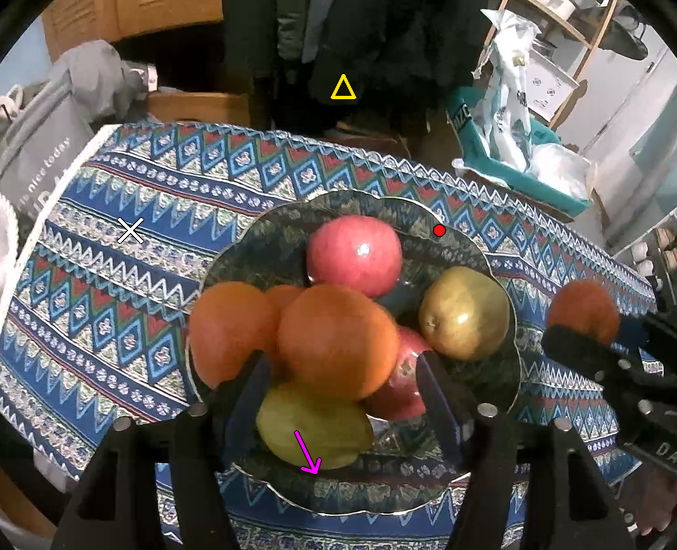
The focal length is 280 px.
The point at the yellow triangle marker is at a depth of 39.4cm.
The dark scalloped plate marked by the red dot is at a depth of 23.0cm.
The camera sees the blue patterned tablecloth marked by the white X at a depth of 22.5cm.
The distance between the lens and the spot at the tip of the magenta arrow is 16.9cm.
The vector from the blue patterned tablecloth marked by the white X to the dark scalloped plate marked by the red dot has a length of 30.1cm.
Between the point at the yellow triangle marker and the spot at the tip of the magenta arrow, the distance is 51.8cm.
